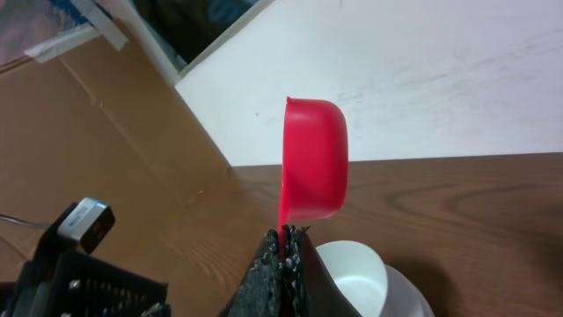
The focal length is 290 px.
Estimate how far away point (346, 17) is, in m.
0.43
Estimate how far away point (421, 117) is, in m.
0.45
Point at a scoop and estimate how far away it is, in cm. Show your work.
Pixel: (315, 135)
Edges: (282, 163), (347, 166)
Apparent size = sqrt((347 - 282)^2 + (166 - 163)^2) = 65 px
Real size ≈ 2.3 cm
Depth = focal length * real size / apparent size = 290 * 2.3 / 65 = 10.3 cm
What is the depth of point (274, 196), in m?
0.69
